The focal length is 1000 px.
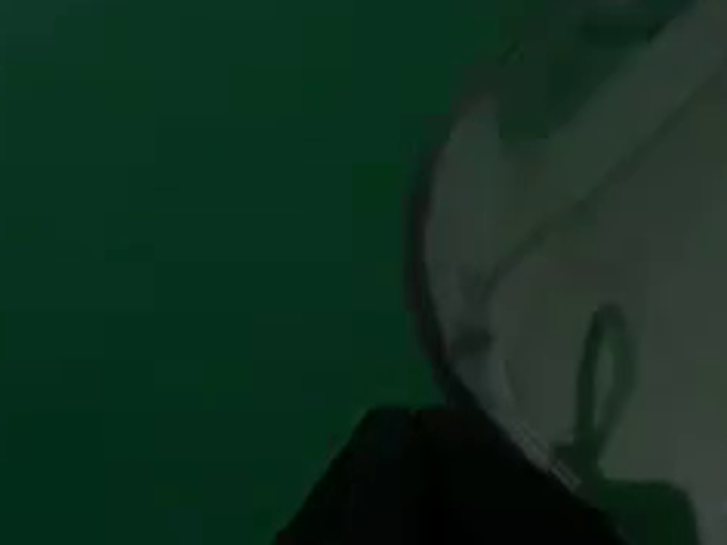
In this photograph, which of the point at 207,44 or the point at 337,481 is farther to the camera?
the point at 207,44

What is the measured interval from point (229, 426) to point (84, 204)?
0.061 m

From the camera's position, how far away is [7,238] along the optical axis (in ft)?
0.737

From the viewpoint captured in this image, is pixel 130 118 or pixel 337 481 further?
pixel 130 118

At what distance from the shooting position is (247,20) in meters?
0.231

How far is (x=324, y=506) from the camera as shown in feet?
0.263

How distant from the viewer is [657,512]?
7.99 inches

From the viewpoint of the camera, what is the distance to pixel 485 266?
215 mm

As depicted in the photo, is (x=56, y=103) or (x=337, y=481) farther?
(x=56, y=103)

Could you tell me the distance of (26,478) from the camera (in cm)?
21.5

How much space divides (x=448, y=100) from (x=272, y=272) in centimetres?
5.5

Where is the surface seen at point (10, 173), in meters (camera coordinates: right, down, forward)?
(-0.082, -0.023, 0.227)

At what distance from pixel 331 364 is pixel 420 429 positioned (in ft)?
0.385

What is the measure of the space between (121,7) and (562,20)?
4.01 inches

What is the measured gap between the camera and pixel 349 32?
0.752 ft

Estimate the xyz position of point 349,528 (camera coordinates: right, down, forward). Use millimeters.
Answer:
(-1, 19, 75)

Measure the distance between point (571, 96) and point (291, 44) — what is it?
64mm

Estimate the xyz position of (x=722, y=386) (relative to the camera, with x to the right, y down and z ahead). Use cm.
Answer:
(7.2, 2.3, 20.6)

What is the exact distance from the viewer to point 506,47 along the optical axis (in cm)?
22.4

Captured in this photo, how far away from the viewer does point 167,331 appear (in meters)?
0.219

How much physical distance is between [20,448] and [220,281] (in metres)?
0.058
